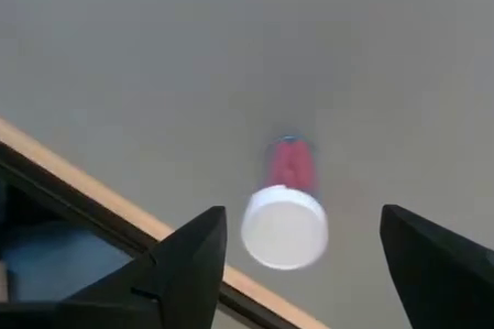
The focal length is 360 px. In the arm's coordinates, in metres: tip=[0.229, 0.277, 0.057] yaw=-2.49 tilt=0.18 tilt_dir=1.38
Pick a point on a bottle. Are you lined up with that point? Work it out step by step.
Bottle: pixel (283, 226)
Spot straight below the gripper: (310, 227)
Offset right in the image: about -0.008 m
Offset up in the image: about 0.002 m
Image right, in the arm's axes = (cos(yaw), sin(yaw)) = (cos(-2.49), sin(-2.49)) = (-0.795, -0.606)
Image up, in the arm's axes = (-sin(yaw), cos(yaw)) = (0.606, -0.795)
Move = offset right * image right + offset up * image up = -0.008 * (-0.795, -0.606) + 0.002 * (0.606, -0.795) = (0.008, 0.003) m
New position = tip + move = (0.229, 0.277) + (0.008, 0.003) = (0.237, 0.280) m
Distance to move = sqrt(0.008^2 + 0.003^2) = 0.009 m
Lined up (within 0.02 m)? 0.009 < 0.02, so yes
